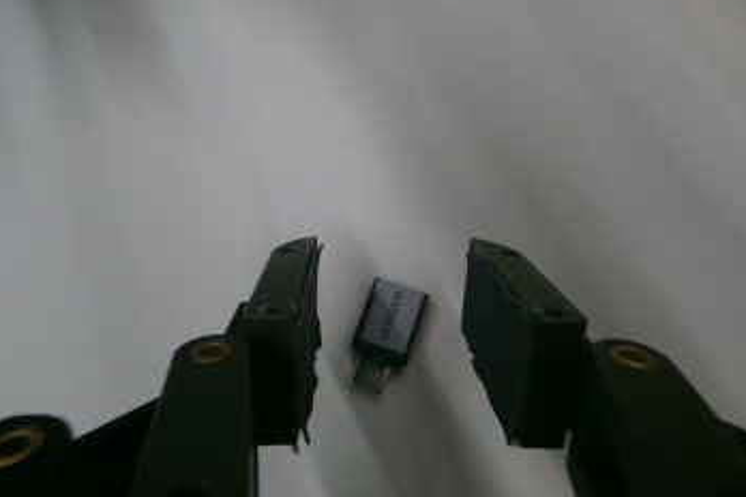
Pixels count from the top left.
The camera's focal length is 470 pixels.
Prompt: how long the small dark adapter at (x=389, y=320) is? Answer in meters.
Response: 0.026

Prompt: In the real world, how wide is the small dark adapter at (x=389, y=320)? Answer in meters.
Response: 0.013

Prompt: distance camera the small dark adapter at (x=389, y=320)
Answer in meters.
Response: 0.114

